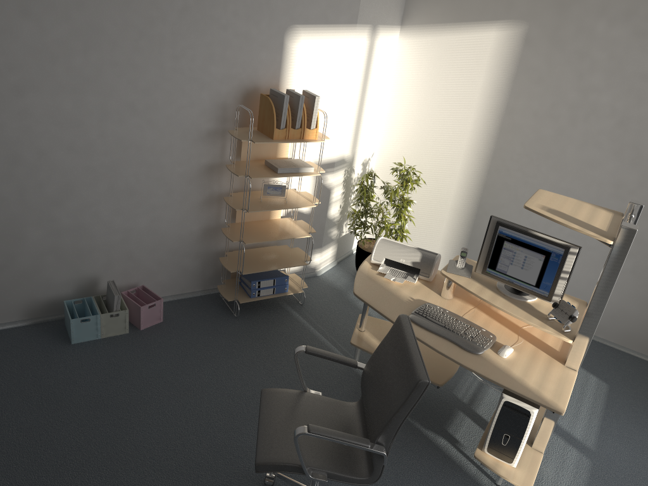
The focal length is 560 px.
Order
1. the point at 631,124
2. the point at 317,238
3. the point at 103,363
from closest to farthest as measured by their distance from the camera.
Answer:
the point at 103,363, the point at 631,124, the point at 317,238

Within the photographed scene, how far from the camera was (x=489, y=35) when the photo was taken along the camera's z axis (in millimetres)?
4482

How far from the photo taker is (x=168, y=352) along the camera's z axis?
379 cm

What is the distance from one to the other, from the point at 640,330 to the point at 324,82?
3.22 m

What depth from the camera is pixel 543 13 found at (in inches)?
167

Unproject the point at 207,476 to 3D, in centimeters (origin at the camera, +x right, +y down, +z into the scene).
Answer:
(-61, 122, 293)

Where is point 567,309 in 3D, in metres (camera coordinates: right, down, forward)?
(1.31, 0.36, 3.03)

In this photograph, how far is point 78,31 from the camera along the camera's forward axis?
3.26m

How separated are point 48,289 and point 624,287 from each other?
4.35m

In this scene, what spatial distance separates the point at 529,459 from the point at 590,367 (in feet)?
4.96

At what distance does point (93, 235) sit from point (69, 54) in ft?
3.90

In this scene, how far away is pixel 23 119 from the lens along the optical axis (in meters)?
3.30

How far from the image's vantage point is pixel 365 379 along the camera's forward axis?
2697 mm

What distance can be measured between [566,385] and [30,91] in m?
3.37

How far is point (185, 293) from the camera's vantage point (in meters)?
4.43

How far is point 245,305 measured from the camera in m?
4.45

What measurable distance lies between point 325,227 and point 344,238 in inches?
19.1

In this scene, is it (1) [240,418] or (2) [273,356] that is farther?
(2) [273,356]

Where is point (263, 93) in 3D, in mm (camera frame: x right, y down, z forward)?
(-435, -1076, 4035)

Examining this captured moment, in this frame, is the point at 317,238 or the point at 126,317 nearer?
the point at 126,317

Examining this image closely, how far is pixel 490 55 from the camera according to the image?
14.8ft

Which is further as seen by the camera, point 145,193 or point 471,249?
point 471,249

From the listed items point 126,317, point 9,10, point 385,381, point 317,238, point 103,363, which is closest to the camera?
point 385,381
